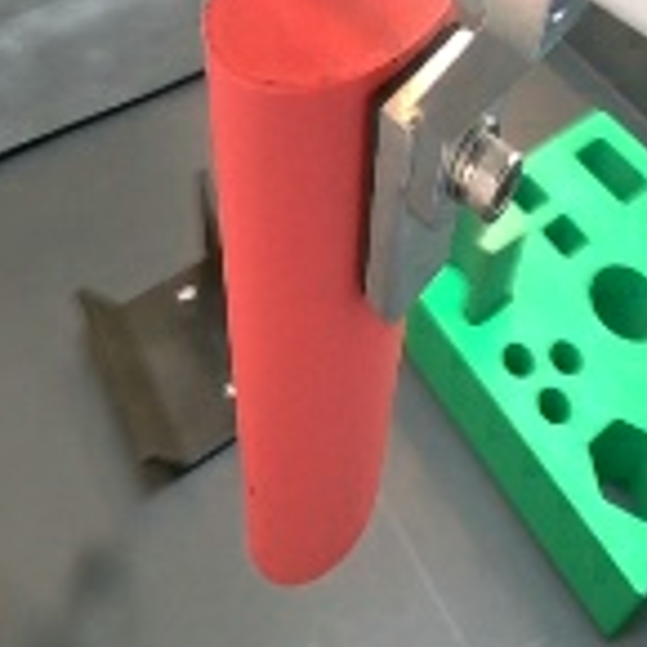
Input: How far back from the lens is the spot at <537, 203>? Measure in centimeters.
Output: 54.2 centimeters
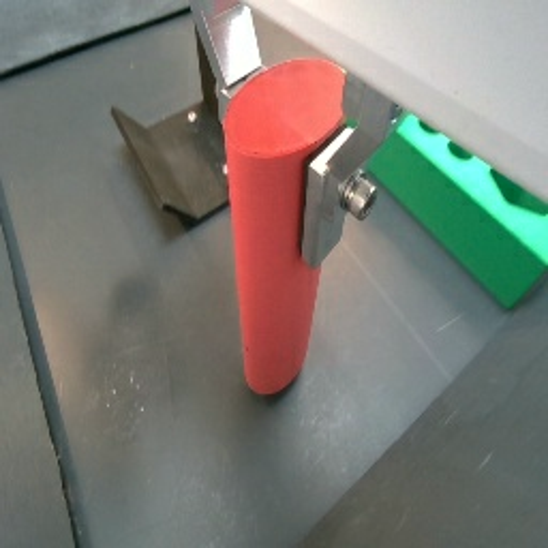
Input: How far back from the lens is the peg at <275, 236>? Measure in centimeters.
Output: 14.5 centimeters
